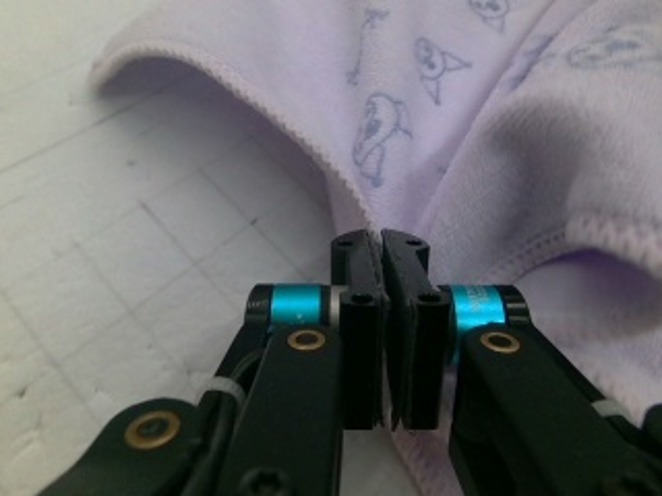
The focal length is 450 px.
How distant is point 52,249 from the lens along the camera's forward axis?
0.116 meters

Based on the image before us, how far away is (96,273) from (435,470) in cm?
9.2

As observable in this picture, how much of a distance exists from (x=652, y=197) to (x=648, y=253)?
0.035 ft

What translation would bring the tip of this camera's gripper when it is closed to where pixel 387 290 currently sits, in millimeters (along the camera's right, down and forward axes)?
(2, 1, -23)

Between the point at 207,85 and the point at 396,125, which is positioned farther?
the point at 207,85

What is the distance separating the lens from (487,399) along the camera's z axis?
62 millimetres

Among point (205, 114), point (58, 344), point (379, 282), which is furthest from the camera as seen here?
point (205, 114)

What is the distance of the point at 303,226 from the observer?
131 mm

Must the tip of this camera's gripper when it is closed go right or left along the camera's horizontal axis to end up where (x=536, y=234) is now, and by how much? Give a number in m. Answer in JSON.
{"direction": "right", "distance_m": 0.034}

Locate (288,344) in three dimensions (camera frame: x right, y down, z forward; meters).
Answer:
(-0.007, 0.015, 0.070)

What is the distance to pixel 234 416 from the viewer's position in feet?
0.204

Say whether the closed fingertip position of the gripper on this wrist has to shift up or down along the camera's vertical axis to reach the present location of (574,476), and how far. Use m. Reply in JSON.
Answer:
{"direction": "down", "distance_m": 0.017}

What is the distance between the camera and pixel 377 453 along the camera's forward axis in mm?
96

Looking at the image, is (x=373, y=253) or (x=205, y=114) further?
(x=205, y=114)

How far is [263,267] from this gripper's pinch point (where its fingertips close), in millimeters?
30

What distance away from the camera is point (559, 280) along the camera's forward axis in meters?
0.095

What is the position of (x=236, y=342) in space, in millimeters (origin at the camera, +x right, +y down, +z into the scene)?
(-16, 16, 76)

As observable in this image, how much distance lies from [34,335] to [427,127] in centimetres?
11.5

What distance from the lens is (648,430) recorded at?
0.055 meters

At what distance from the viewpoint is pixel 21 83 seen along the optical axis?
0.452 feet

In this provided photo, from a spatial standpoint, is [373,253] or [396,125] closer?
[373,253]

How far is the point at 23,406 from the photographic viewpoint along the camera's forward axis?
0.098m

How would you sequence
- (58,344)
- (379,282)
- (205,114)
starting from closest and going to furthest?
(379,282)
(58,344)
(205,114)

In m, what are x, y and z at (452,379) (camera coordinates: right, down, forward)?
(0.021, 0.023, 0.079)

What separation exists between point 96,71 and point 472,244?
0.126m

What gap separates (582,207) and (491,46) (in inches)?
3.43
